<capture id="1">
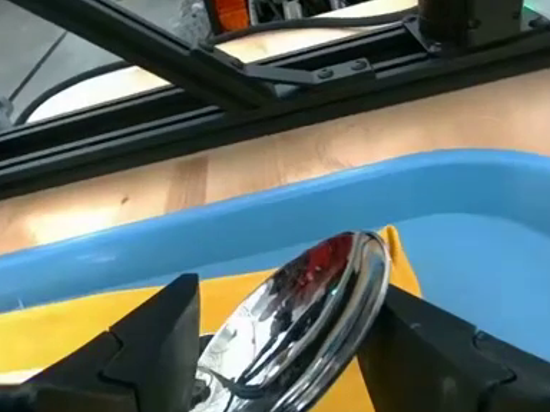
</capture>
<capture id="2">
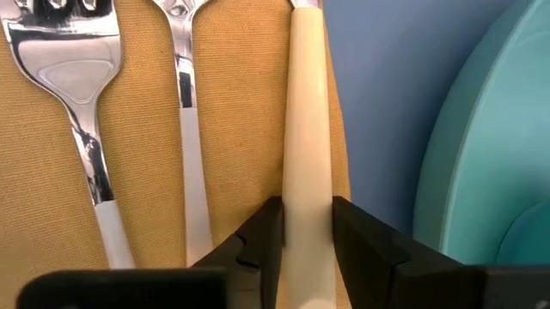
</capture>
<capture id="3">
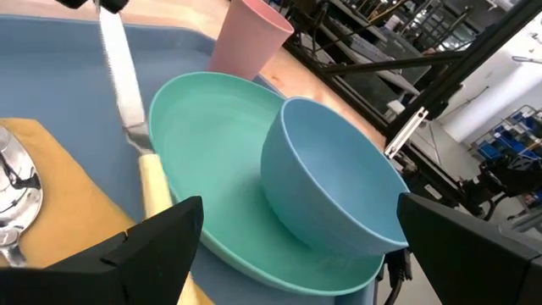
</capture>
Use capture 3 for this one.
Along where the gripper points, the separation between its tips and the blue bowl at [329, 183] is 170 millimeters.
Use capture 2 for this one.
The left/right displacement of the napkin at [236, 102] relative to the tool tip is 24 millimeters to the left.
